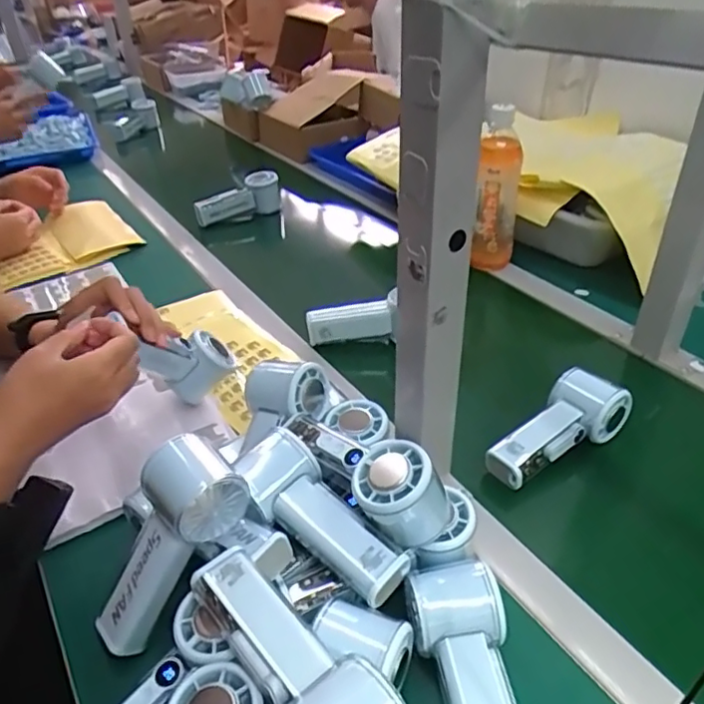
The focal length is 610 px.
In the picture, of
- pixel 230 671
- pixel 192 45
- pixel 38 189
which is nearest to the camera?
pixel 230 671

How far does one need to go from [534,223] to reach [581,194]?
0.078m

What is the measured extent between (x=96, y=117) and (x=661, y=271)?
198.1 cm

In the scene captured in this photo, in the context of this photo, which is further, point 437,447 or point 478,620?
point 437,447

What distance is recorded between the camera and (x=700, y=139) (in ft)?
1.856

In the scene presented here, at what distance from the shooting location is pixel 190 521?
1.307 feet

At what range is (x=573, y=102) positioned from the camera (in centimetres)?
109.6

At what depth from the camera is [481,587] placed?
40.9 cm

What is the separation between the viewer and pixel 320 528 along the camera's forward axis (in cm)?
43.5

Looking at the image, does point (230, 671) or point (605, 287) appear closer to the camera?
point (230, 671)

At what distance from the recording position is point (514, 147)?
80.0cm

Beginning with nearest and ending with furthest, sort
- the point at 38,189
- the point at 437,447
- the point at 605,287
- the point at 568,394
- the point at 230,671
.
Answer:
the point at 230,671 → the point at 437,447 → the point at 568,394 → the point at 605,287 → the point at 38,189

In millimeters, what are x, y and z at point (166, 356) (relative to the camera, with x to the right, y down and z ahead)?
(-179, 4, 584)

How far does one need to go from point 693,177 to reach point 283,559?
1.703 ft

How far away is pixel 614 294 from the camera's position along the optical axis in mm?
904

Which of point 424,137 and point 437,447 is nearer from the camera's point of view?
point 424,137

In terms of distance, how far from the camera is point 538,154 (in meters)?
1.042

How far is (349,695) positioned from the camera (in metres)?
0.329

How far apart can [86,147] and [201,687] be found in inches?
57.97

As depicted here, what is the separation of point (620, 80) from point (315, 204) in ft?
2.129

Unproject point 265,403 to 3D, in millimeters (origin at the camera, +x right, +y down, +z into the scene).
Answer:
(-77, 46, 540)

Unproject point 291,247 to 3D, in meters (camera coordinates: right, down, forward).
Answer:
(-0.117, -0.202, 1.174)

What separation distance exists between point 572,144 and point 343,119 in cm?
53.1
